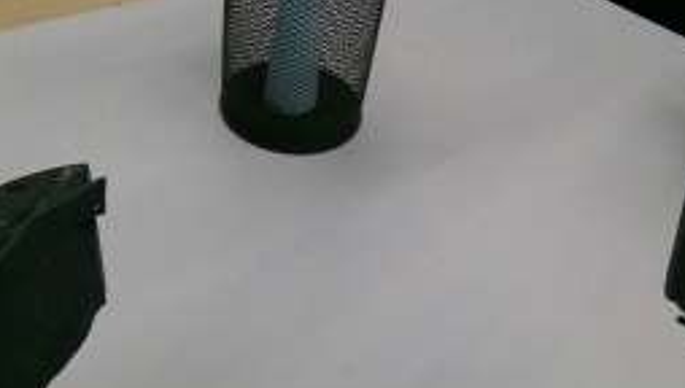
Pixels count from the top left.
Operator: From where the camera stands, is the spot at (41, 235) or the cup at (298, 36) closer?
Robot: spot at (41, 235)
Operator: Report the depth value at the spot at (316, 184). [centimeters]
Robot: 30.3
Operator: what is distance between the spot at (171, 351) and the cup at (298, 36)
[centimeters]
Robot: 14.7
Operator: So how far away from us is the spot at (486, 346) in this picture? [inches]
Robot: 9.8
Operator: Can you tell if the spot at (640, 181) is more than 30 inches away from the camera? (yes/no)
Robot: No.
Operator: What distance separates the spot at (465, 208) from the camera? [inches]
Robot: 12.2
